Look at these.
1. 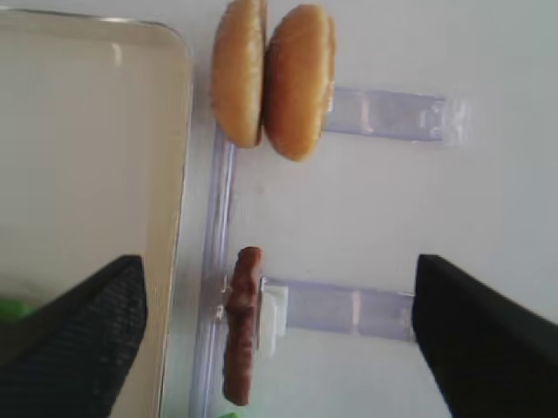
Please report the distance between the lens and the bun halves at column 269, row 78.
Close to 234 mm.
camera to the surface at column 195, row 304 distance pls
Depth: 320 mm.
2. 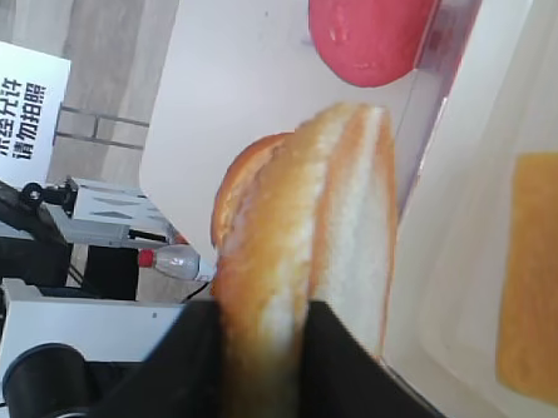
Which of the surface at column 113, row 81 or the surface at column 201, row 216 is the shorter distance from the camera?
The surface at column 201, row 216 is in front.
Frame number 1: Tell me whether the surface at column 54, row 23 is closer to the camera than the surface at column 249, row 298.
No
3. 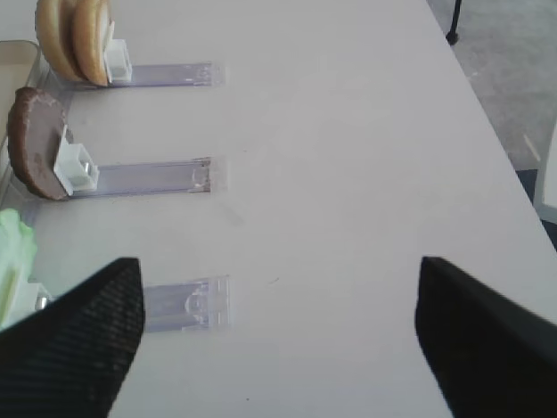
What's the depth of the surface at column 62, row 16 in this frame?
I'd say 404 mm.
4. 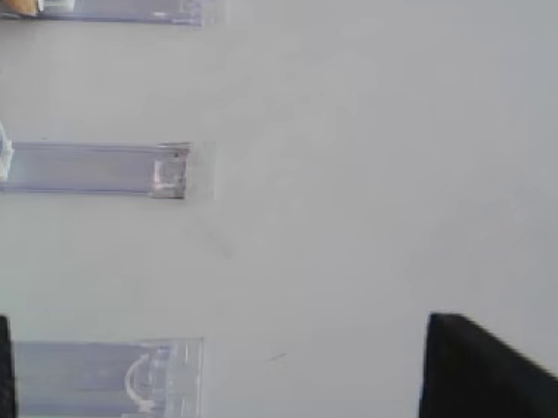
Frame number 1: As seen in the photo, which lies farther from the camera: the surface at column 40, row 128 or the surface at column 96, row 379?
The surface at column 40, row 128 is more distant.
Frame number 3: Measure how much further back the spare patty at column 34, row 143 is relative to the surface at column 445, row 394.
Something like 219 mm.
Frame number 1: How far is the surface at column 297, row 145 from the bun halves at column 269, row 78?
I get 40 mm.
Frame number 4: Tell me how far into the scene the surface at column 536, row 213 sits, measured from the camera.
It's about 404 mm away.
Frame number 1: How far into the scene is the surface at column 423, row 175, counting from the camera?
Close to 315 mm.
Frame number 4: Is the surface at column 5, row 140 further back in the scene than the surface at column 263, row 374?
Yes
